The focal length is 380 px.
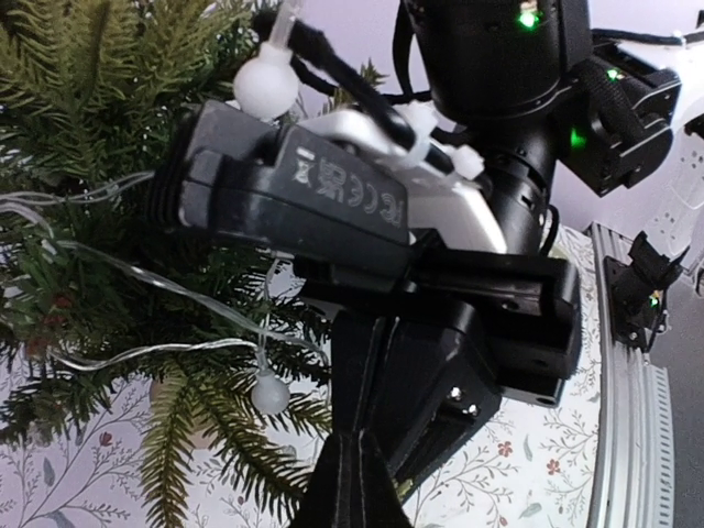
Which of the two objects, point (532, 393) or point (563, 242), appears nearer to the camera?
point (532, 393)

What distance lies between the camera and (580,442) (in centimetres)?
33.6

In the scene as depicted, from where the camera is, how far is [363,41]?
655 millimetres

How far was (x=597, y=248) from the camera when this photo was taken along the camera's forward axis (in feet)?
1.990

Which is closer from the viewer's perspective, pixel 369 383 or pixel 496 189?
pixel 369 383

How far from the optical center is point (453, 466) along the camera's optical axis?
316mm

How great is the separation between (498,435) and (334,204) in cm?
37.5

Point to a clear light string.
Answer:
[168, 287]

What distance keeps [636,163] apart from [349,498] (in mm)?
187

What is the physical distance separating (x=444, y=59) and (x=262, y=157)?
9.4 cm

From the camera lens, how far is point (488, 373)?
4.68 inches

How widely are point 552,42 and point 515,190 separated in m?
0.060

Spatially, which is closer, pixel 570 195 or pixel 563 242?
pixel 563 242

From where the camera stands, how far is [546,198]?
0.487 ft

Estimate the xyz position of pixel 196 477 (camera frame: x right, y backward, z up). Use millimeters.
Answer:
(-136, -278, -196)

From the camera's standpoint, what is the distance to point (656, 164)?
14.9 centimetres

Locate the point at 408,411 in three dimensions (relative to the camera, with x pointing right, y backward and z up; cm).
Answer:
(1.7, -10.0, -4.4)

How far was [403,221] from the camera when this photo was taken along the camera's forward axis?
0.081 metres
